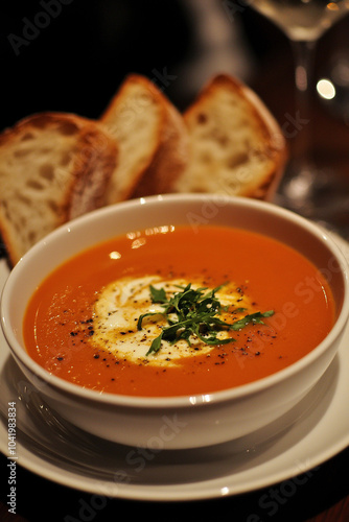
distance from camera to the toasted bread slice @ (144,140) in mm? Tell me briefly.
The toasted bread slice @ (144,140) sits about 539 millimeters away.
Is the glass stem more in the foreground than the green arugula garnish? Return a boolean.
false
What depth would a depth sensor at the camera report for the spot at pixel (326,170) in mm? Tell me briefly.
I'd estimate 607 millimeters.
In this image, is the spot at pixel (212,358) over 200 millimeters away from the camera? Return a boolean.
true
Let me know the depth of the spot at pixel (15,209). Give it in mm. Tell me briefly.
Roughly 500 millimeters.
